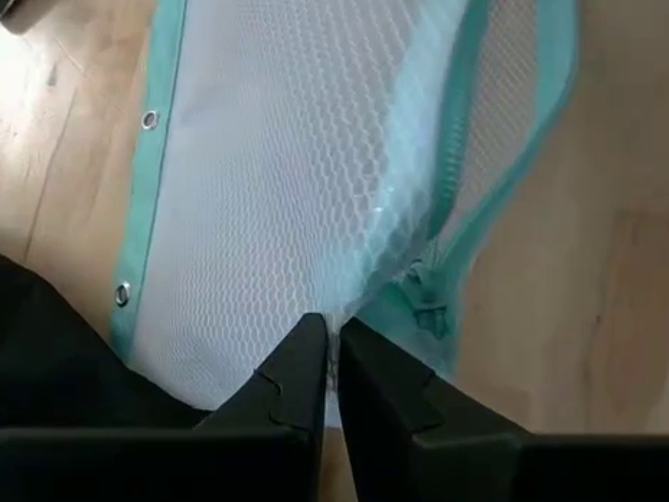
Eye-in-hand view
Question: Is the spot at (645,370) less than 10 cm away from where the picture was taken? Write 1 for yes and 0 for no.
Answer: 0

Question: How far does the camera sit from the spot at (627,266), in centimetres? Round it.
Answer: 21 cm.

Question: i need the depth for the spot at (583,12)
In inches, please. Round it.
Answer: 9 in.

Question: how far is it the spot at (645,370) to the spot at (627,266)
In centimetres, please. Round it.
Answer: 4 cm.

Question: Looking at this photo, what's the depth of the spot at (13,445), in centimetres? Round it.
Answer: 3 cm.

